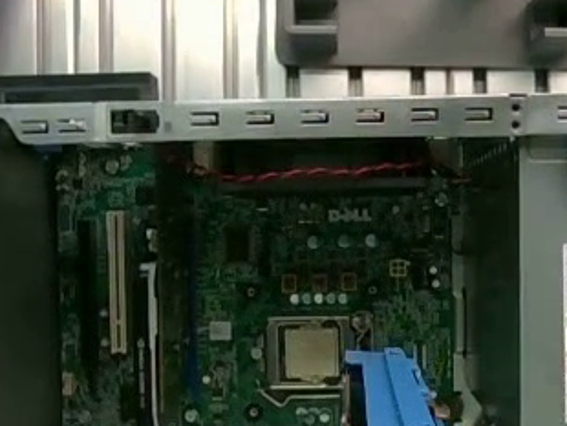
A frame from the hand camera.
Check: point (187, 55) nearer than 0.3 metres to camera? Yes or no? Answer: no
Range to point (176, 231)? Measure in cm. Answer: 41.9
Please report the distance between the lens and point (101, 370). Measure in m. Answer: 0.455
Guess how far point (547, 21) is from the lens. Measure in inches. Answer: 17.2
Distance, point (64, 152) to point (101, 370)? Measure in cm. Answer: 13.6
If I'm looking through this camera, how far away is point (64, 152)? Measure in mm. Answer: 460
